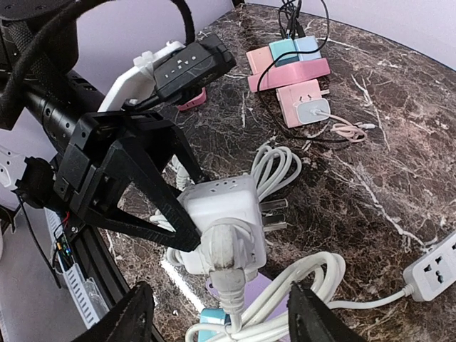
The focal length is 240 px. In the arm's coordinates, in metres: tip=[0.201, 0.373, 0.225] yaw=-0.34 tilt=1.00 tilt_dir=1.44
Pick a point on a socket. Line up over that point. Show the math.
Socket: pixel (423, 276)
Where the gripper would land: (243, 295)
Error right in the picture ~ 0.178 m
Error up in the picture ~ -0.009 m (measured parallel to the ground, though from here the point appears above the landing spot)
Picture right, in the arm's axes = (cos(yaw), sin(yaw)) = (cos(-0.34), sin(-0.34)) = (0.943, -0.333)
Picture up, in the arm's axes = (-sin(yaw), cos(yaw)) = (0.333, 0.943)
Move = error right * picture right + error up * picture up = 0.178 * (0.943, -0.333) + (-0.009) * (0.333, 0.943) = (0.165, -0.068) m
New position = tip + move = (0.201, 0.373) + (0.165, -0.068) = (0.366, 0.305) m
Length of the move = sqrt(0.165**2 + (-0.068)**2) = 0.178 m
Lined up already (within 0.02 m)? 0.178 >= 0.02, so no
